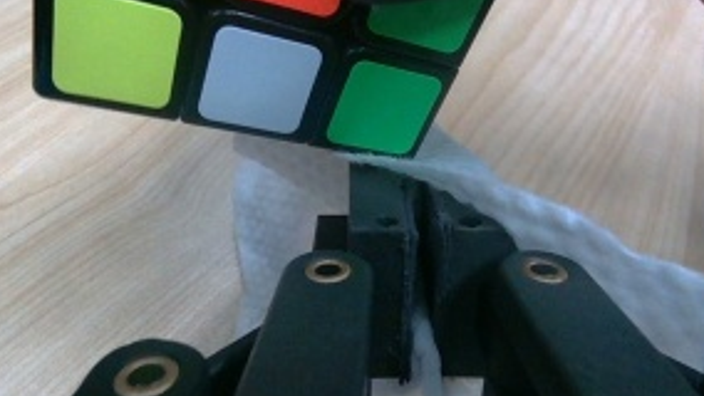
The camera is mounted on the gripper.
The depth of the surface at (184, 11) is 0.06 meters.
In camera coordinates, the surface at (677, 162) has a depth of 0.23 meters.
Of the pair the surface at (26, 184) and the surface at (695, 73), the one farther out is the surface at (695, 73).
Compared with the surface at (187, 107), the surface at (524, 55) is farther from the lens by 0.19 meters.
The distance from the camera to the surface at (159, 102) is 0.07 meters.
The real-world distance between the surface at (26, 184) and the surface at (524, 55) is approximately 0.22 meters.
